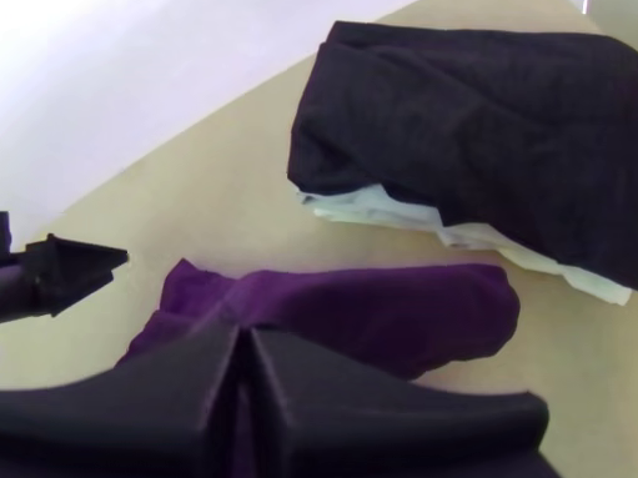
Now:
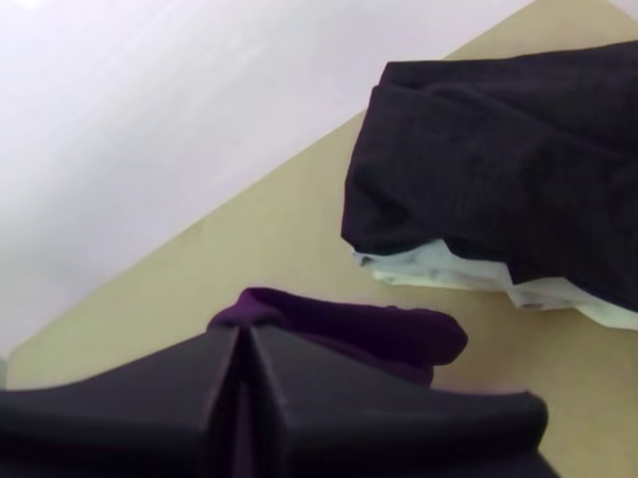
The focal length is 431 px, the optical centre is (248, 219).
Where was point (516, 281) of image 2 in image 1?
[446, 224]
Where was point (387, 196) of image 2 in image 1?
[331, 144]
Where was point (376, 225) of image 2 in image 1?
[320, 168]
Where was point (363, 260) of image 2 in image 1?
[306, 198]
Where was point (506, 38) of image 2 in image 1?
[445, 5]
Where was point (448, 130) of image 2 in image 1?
[391, 90]
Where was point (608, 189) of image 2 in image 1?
[530, 155]
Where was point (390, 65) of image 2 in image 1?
[337, 24]
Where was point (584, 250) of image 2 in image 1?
[506, 203]
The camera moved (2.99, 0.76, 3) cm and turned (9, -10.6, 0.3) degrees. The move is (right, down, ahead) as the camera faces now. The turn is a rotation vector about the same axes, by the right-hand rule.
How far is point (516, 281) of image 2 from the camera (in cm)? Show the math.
In image 1: (446, 224)
Lens distortion: too large to triangulate
Depth ~ 22.9 cm
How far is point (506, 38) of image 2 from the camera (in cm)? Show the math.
In image 1: (445, 5)
Lens distortion: too large to triangulate
Depth ~ 39.0 cm
